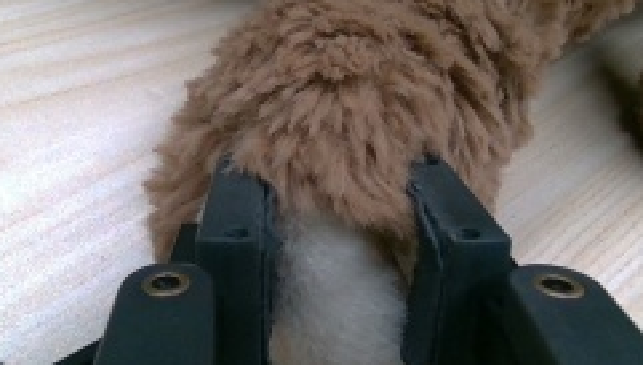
The surface at (150, 22) lies at roughly 15.8 cm from the camera.
The surface at (78, 19) appears at a camera distance of 15.1 cm.
The surface at (78, 19) and the surface at (33, 219) are 6.4 cm apart.
From the camera's viewpoint, the farther of the surface at (33, 219) and the surface at (30, 11) is the surface at (30, 11).
The surface at (417, 307) lies at roughly 8.0 cm from the camera.
The surface at (105, 302) has a depth from the camera of 10.9 cm.
The segment joining the surface at (49, 302) and the surface at (417, 307) has a length of 6.9 cm.
